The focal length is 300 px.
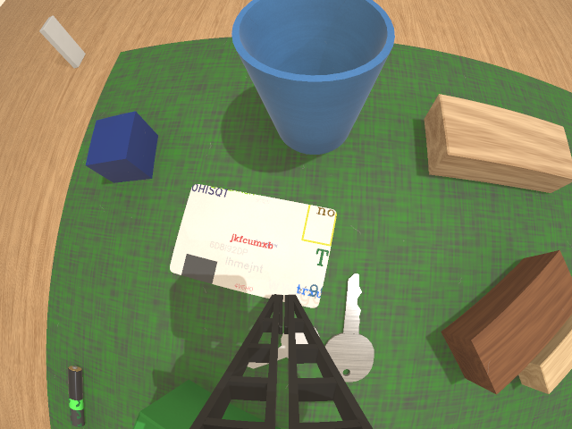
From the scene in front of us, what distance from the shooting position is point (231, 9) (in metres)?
1.207

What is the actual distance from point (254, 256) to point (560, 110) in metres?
0.277

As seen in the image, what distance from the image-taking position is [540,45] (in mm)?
1053

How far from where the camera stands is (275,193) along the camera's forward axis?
16.6 cm

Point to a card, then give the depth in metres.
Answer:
(255, 243), 0.159 metres

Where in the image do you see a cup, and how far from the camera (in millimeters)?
(313, 50), 145 millimeters

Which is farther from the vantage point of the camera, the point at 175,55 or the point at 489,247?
the point at 175,55

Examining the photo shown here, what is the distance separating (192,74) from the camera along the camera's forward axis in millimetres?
194

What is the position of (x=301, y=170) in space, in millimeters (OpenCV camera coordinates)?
(9, -25, 168)

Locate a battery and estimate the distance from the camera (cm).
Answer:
(76, 396), 13.4 cm

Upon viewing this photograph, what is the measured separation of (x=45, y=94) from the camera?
1221mm

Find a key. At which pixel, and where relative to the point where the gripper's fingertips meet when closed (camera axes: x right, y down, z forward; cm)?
[349, 341], offset (3.4, 2.6, 0.5)

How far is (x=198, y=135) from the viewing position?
0.590 ft

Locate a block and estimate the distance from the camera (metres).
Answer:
[512, 322], 0.105 metres

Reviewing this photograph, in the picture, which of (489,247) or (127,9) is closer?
(489,247)

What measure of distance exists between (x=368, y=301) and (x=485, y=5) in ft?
6.402

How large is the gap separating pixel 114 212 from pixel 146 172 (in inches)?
1.41

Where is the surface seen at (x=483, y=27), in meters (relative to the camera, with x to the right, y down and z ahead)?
(1.038, -0.981, 1.090)

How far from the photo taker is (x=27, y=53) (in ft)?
4.613

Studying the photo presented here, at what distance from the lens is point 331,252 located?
6.11 inches

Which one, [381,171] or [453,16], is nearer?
[381,171]

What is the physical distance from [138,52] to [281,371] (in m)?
0.265
